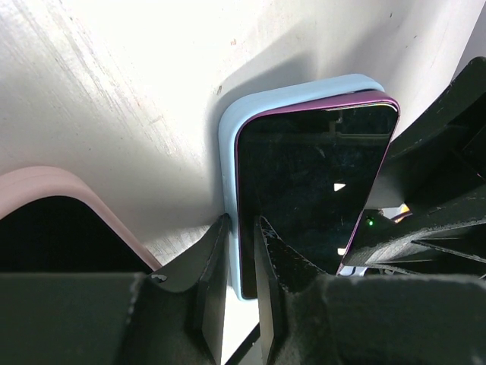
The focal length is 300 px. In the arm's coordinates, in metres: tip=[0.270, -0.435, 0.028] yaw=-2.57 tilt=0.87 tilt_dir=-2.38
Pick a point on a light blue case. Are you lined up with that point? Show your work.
Light blue case: pixel (228, 145)
Where the gripper would land if lowered straight down: (241, 221)
Gap right in the picture ~ -0.006 m
Gap up in the picture ~ 0.049 m
Picture right, in the arm's axes = (cos(yaw), sin(yaw)) = (cos(-2.57), sin(-2.57)) = (-0.841, -0.541)
Picture up, in the arm's axes = (-sin(yaw), cos(yaw)) = (0.541, -0.841)
Move = gap right * picture right + gap up * picture up = -0.006 * (-0.841, -0.541) + 0.049 * (0.541, -0.841) = (0.032, -0.038) m
Goal = tip + move = (0.270, -0.435) + (0.032, -0.038) = (0.302, -0.473) m
Length of the move = sqrt(0.032**2 + (-0.038)**2) = 0.050 m
Lined up (within 0.02 m)? 0.050 >= 0.02, so no
